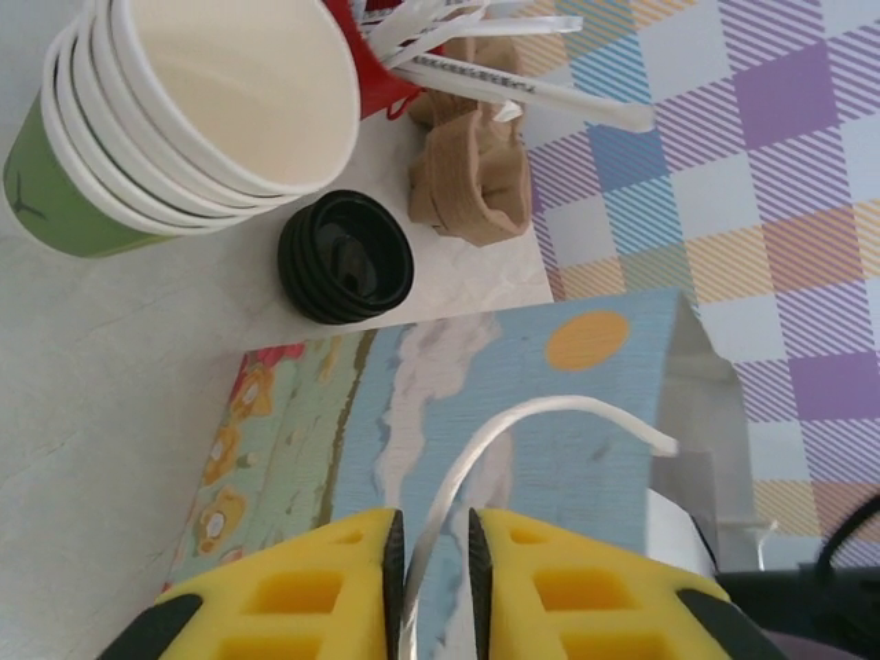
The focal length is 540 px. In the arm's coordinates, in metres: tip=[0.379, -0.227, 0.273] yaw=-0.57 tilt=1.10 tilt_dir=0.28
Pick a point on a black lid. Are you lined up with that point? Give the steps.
Black lid: at (345, 256)
Where the gripper would land, going straight down: left of the image
Gap right in the image ≈ 0.160 m
Gap up in the image ≈ 0.163 m
Image right, in the arm's axes = (cos(yaw), sin(yaw)) = (cos(-0.57), sin(-0.57)) = (0.842, -0.540)
Image up, in the arm's axes = (-sin(yaw), cos(yaw)) = (0.540, 0.842)
Move = gap right · image right + gap up · image up = 0.160 · (0.842, -0.540) + 0.163 · (0.540, 0.842) = (0.223, 0.051) m
Goal = tip + move = (0.379, -0.227) + (0.223, 0.051) = (0.602, -0.176) m
Length of the move = √(0.223² + 0.051²) = 0.229 m
Lined up (within 0.02 m)? 0.229 ≥ 0.02, so no
